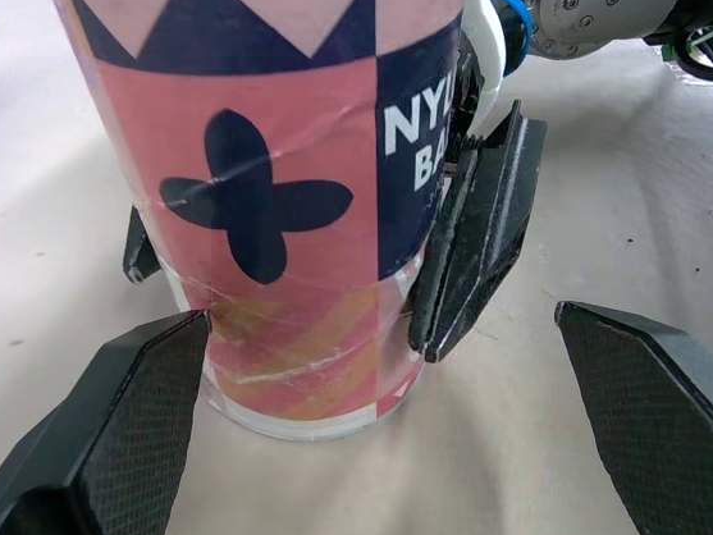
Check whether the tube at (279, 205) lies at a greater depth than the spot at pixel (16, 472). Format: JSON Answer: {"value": true}
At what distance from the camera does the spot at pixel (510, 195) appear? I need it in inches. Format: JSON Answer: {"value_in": 4.5}
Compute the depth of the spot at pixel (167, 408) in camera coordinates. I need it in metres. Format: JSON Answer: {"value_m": 0.077}
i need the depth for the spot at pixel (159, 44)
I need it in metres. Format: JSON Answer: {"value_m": 0.062}
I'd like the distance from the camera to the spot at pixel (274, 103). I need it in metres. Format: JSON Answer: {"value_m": 0.065}
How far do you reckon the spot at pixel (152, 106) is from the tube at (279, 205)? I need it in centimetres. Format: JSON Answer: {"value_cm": 2.2}
